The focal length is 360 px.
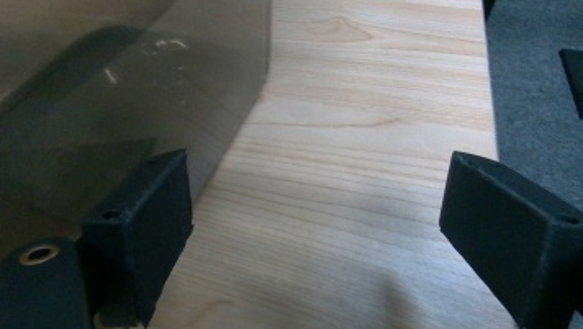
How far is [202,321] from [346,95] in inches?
4.65

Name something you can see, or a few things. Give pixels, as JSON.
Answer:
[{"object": "box wall", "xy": [58, 84]}]

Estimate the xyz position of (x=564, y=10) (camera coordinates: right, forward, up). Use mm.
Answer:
(1007, 1325, 570)

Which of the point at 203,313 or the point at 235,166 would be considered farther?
the point at 235,166

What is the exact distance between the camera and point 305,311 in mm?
117

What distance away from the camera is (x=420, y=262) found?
12.6cm

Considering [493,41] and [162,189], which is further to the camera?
[493,41]

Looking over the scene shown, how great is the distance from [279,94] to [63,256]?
5.22 inches

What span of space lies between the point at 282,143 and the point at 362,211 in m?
0.047

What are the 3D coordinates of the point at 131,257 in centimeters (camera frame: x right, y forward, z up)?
(-3.0, 6.5, -1.7)

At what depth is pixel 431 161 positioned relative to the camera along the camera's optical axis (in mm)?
151

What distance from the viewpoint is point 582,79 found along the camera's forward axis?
3.494ft

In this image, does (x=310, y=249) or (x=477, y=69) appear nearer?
(x=310, y=249)

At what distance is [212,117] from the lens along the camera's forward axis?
0.143 meters

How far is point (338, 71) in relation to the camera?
0.612 ft

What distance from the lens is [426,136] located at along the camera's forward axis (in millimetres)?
159

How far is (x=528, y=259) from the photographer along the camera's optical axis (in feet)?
0.228

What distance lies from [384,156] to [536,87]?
1.190m
